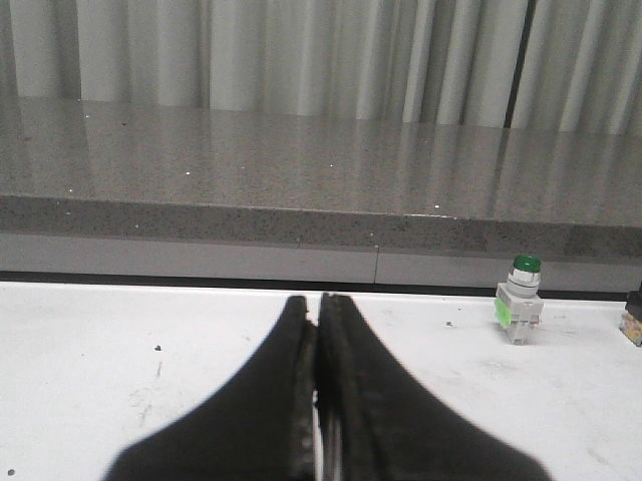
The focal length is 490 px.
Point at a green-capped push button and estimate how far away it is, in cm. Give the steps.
Pixel: (520, 312)
Opposite edges: (519, 256), (519, 344)
Size in pixels = 344 - 256 = 88 px
Actual size: about 8.5 cm
Depth = focal length * actual size / size in pixels = 490 * 8.5 / 88 = 47.3 cm
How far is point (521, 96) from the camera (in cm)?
111.6
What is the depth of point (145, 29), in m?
1.044
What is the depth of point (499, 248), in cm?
53.4
